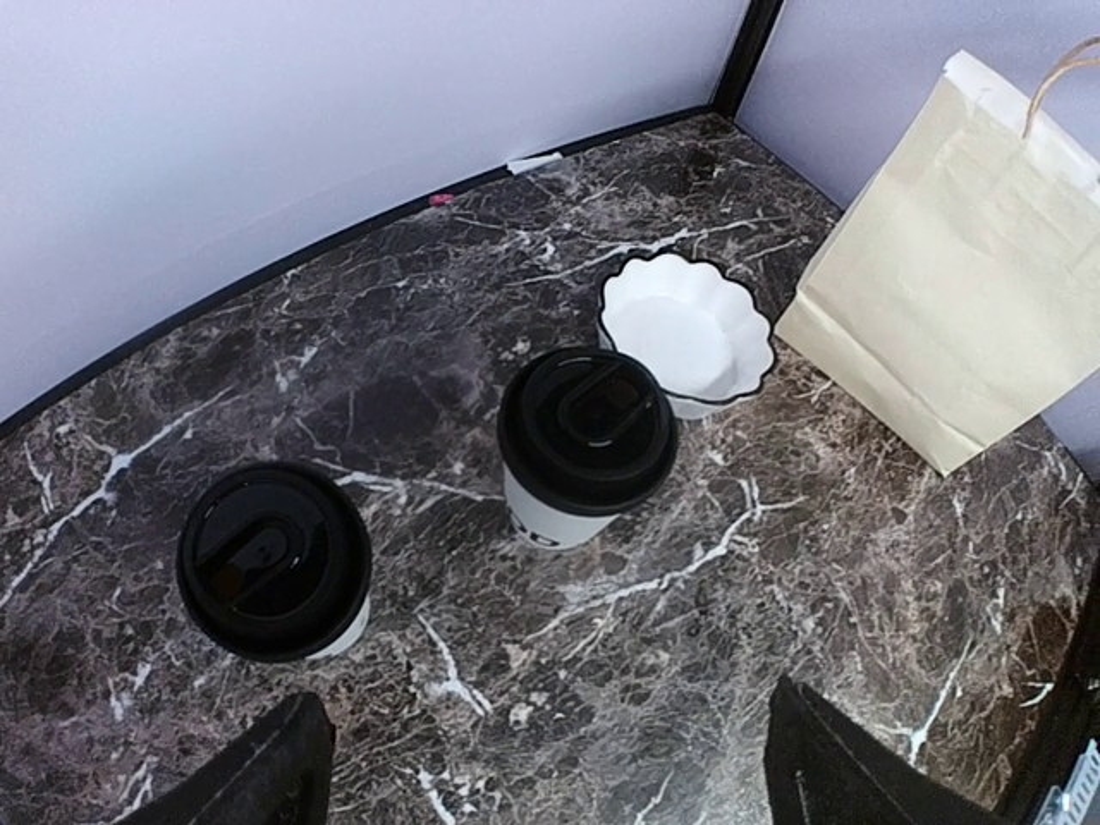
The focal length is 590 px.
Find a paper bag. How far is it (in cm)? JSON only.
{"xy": [946, 305], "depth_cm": 34.2}
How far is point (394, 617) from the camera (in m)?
0.328
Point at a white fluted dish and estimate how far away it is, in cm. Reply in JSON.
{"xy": [690, 322], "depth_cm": 46.2}
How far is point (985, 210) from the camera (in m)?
0.280
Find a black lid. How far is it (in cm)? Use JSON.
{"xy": [272, 559], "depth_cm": 21.8}
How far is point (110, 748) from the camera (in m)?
0.252
